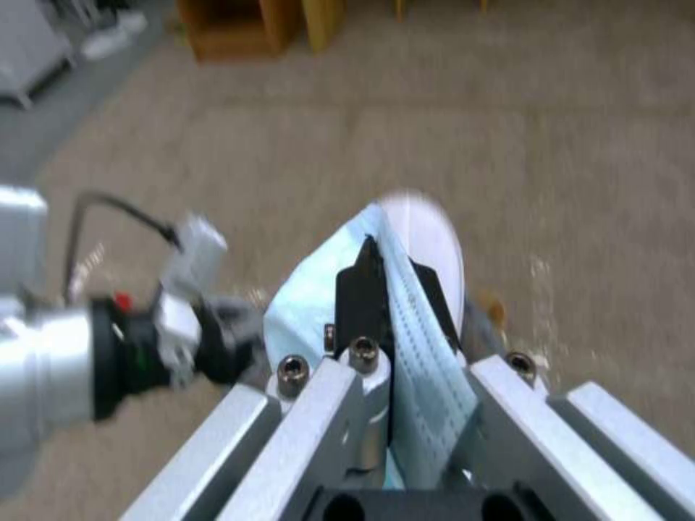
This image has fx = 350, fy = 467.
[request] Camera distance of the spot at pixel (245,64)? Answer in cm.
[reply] 149.8 centimetres
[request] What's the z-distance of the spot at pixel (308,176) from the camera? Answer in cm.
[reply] 101.3 centimetres
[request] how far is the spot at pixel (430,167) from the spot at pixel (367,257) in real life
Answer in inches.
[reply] 34.1 inches
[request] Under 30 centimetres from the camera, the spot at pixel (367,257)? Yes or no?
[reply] Yes
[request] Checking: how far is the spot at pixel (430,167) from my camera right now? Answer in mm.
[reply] 948 millimetres
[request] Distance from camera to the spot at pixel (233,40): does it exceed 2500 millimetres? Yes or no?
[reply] No
